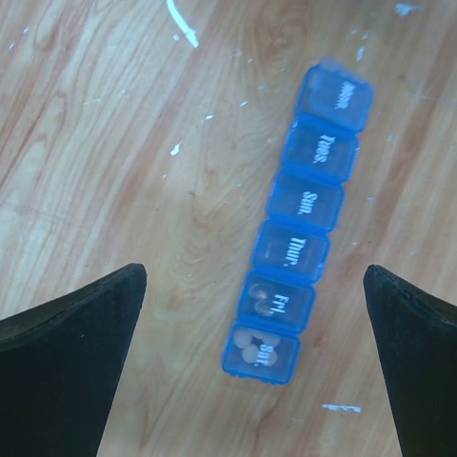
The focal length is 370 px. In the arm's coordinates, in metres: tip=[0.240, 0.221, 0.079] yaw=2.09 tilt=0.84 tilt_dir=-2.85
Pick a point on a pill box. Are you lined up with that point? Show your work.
Pill box: at (263, 354)
Where the gripper would land, going straight down: (230, 254)
Gap right in the image ≈ 0.014 m
Gap up in the image ≈ -0.050 m
Image right, in the arm's axes = (cos(yaw), sin(yaw)) = (cos(2.09), sin(2.09)) = (-0.496, 0.868)
Image up, in the arm's axes = (-sin(yaw), cos(yaw)) = (-0.868, -0.496)
Move = gap right * image right + gap up * image up = 0.014 * (-0.496, 0.868) + (-0.050) * (-0.868, -0.496) = (0.036, 0.037) m
New position = tip + move = (0.240, 0.221) + (0.036, 0.037) = (0.276, 0.258) m
Distance to move = sqrt(0.036^2 + 0.037^2) = 0.052 m
Lined up (within 0.02 m)? 0.052 >= 0.02, so no
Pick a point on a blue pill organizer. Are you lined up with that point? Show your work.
Blue pill organizer: at (320, 154)
Where the gripper would land, going straight down: (230, 254)
Gap right in the image ≈ 0.045 m
Gap up in the image ≈ 0.055 m
Image right, in the arm's axes = (cos(yaw), sin(yaw)) = (cos(2.09), sin(2.09)) = (-0.496, 0.868)
Image up, in the arm's axes = (-sin(yaw), cos(yaw)) = (-0.868, -0.496)
Move = gap right * image right + gap up * image up = 0.045 * (-0.496, 0.868) + 0.055 * (-0.868, -0.496) = (-0.070, 0.012) m
New position = tip + move = (0.240, 0.221) + (-0.070, 0.012) = (0.170, 0.233) m
Distance to move = sqrt((-0.070)^2 + 0.012^2) = 0.071 m
Lined up (within 0.02 m)? 0.071 >= 0.02, so no
